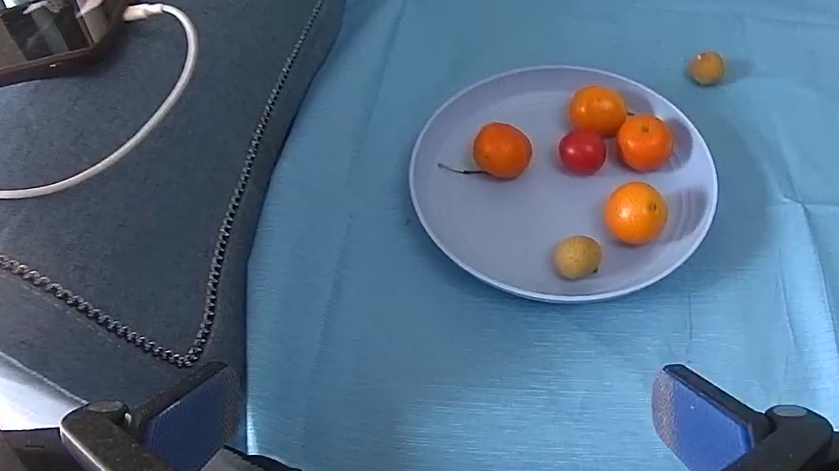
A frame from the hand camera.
**Question:** If the brown-orange round fruit at [503, 149] rolls and bumps the orange fruit at [636, 210], does the orange fruit at [636, 210] get pushed left or right as the camera sees it?
**Answer:** Right

**Question:** Nudge the brown-orange round fruit at [503, 149] a little rightward in the picture: are the orange fruit at [636, 210] and the brown-orange round fruit at [503, 149] then closer together or further apart?
**Answer:** Closer together

**Question:** Compared with the yellowish fruit at [579, 252], does the brown-orange round fruit at [503, 149] have more room between it and the photo's bottom edge?
**Answer:** Yes

**Question:** After rotating the image 180 degrees, would the yellowish fruit at [579, 252] be shown lower than the brown-orange round fruit at [503, 149]?
**Answer:** No

